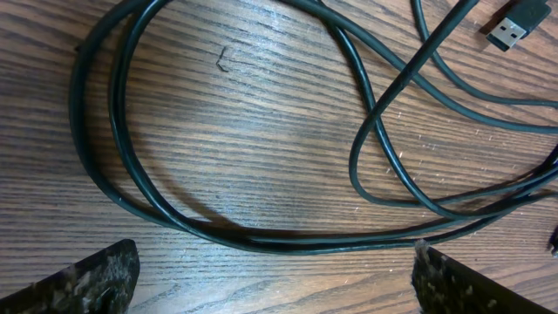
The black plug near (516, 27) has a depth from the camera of 13cm.
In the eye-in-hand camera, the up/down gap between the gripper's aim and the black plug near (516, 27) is 7cm up.
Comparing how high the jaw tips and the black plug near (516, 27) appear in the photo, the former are lower.
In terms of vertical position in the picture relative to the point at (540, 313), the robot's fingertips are further up.
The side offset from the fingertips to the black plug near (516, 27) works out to 11cm right.
